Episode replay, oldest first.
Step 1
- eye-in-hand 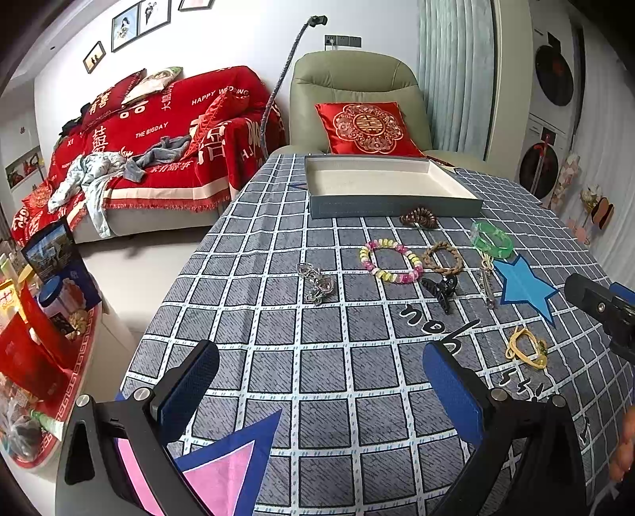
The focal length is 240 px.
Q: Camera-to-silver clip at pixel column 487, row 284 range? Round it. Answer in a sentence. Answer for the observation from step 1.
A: The silver clip at pixel column 487, row 284 sits 23 centimeters from the camera.
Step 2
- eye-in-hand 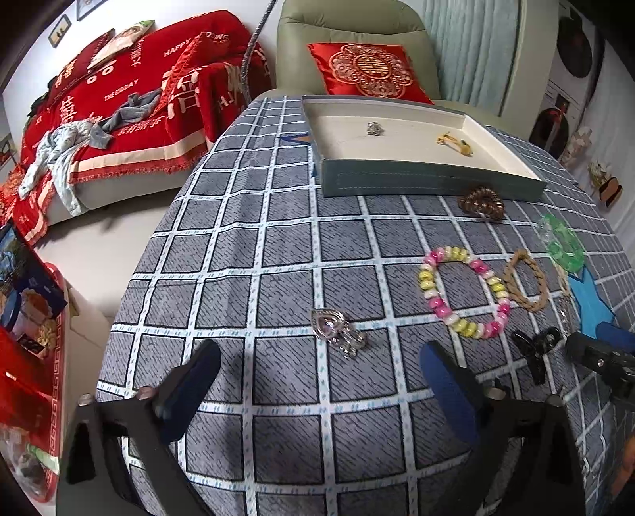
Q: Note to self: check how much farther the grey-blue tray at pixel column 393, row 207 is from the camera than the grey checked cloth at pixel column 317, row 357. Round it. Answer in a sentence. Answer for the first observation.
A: The difference in camera distance, the grey-blue tray at pixel column 393, row 207 minus the grey checked cloth at pixel column 317, row 357, is 15 centimeters.
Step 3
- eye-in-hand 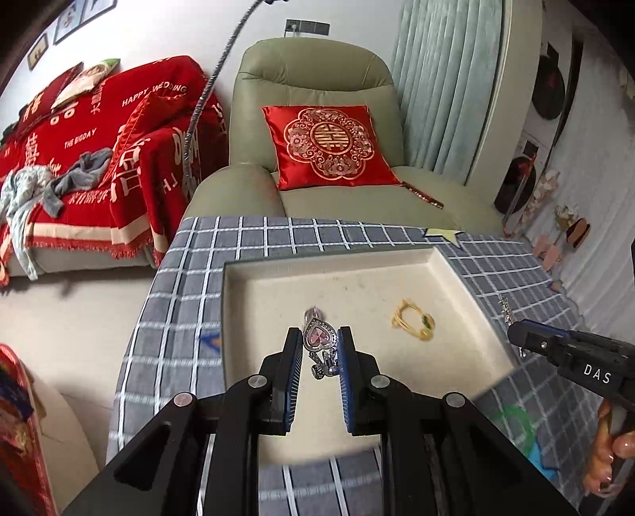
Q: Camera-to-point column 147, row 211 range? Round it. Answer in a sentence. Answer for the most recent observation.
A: Measured from the camera, point column 147, row 211 is 61 centimeters away.
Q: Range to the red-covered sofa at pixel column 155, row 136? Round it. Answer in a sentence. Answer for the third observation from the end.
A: In camera coordinates, the red-covered sofa at pixel column 155, row 136 has a depth of 122 centimeters.
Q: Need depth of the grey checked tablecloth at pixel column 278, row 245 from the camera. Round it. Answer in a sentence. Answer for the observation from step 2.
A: The distance from the camera to the grey checked tablecloth at pixel column 278, row 245 comes out to 16 centimeters.
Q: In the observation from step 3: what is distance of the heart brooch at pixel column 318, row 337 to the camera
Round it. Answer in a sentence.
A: Along the camera's viewing axis, the heart brooch at pixel column 318, row 337 is 13 centimeters out.
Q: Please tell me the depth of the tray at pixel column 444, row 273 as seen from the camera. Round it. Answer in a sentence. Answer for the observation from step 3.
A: The camera is separated from the tray at pixel column 444, row 273 by 31 centimeters.
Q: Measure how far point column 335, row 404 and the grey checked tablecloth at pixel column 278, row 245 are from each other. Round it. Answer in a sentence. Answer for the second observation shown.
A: Between point column 335, row 404 and the grey checked tablecloth at pixel column 278, row 245, the distance is 11 centimeters.
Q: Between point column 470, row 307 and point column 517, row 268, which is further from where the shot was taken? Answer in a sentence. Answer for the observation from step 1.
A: Seen from the camera, of point column 517, row 268 and point column 470, row 307 the further one is point column 517, row 268.
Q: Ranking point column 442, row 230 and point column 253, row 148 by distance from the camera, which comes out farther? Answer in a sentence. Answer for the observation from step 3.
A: In terms of distance to the camera, between point column 442, row 230 and point column 253, row 148 the larger belongs to point column 253, row 148.
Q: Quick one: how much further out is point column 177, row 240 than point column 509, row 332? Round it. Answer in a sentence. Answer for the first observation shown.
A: The offset in depth of point column 177, row 240 relative to point column 509, row 332 is 109 centimeters.
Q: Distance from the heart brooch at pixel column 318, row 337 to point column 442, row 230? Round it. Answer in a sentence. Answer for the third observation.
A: The actual distance between point column 442, row 230 and the heart brooch at pixel column 318, row 337 is close to 40 centimeters.
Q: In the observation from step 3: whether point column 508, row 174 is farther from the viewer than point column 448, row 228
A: Yep.
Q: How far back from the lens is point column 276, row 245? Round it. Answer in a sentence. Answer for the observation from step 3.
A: Along the camera's viewing axis, point column 276, row 245 is 35 centimeters out.
